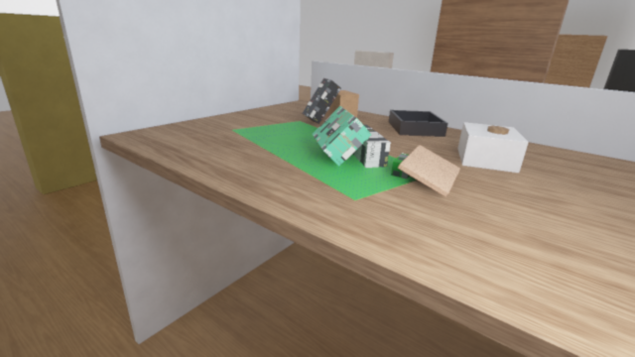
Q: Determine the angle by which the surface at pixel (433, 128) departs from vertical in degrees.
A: 0°
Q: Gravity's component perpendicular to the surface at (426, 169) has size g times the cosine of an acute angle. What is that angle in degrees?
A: 21°
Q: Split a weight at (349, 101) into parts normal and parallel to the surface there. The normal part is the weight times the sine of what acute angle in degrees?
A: 0°
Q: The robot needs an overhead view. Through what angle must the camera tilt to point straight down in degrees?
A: 67°
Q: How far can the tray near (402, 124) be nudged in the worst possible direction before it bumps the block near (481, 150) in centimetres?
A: 9.8 cm
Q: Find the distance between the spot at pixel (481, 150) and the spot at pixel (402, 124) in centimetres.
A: 24.4 cm
